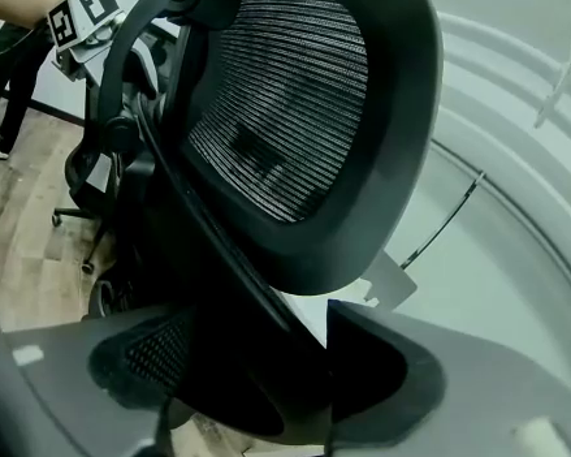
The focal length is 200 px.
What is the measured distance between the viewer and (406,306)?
1.115 m

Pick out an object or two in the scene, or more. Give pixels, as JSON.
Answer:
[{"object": "backrest", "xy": [289, 104]}]

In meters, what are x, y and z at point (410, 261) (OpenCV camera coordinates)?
(0.780, 0.211, 1.140)

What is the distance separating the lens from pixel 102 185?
62.1 cm

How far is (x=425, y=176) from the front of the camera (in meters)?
1.132

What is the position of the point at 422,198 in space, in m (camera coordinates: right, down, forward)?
(0.880, -0.175, 1.138)

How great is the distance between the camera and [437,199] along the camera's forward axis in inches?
42.70

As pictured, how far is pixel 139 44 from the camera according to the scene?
0.180m

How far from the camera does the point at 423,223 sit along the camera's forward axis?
1124mm

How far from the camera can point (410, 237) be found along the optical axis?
3.800 feet

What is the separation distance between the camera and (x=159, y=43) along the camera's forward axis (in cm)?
37.4
